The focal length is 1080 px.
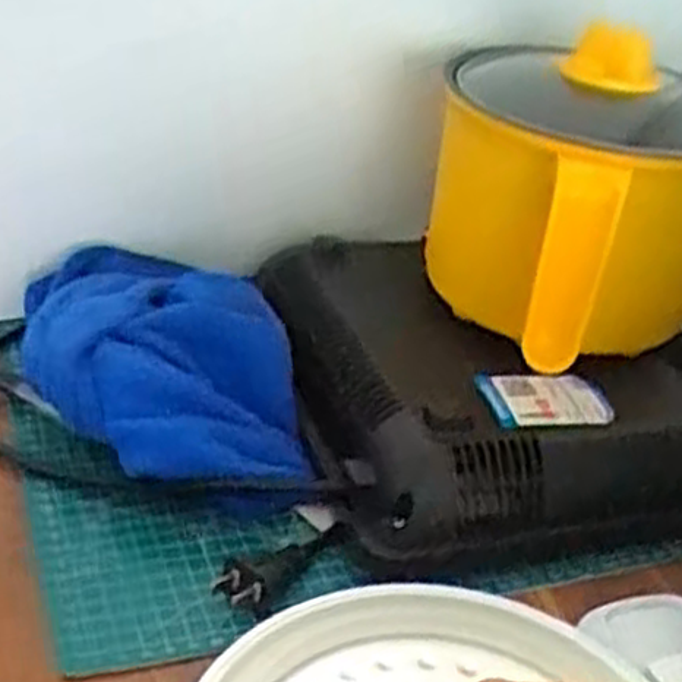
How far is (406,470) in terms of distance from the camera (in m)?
0.506

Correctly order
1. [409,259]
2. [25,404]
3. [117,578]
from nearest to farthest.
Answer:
1. [117,578]
2. [25,404]
3. [409,259]

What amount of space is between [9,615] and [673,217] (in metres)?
0.367

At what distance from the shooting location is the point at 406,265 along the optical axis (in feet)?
2.094

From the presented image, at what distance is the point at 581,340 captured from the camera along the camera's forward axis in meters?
0.540

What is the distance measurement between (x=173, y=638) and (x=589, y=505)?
21.7 centimetres

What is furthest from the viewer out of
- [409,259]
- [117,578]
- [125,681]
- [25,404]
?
[409,259]

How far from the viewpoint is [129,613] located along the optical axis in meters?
0.470

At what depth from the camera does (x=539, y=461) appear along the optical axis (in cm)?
52.5

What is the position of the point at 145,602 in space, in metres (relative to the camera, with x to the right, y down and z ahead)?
(-0.086, 0.115, 0.476)

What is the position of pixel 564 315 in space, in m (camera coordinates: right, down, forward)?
(0.108, -0.012, 0.525)

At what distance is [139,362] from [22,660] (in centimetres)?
16.7

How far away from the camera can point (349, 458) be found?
52.2cm

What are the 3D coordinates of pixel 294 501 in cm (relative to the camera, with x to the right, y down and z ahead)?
(-2.3, 7.8, 52.8)

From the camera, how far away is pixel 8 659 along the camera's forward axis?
44.9 cm

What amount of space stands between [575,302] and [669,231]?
0.069 metres

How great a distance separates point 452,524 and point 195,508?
0.124 metres

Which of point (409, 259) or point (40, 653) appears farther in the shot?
point (409, 259)

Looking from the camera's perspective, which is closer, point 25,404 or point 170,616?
point 170,616

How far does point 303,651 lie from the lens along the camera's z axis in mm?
448

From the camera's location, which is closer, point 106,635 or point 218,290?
point 106,635

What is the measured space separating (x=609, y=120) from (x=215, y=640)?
0.373 m

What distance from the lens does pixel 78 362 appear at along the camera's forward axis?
55.1 cm
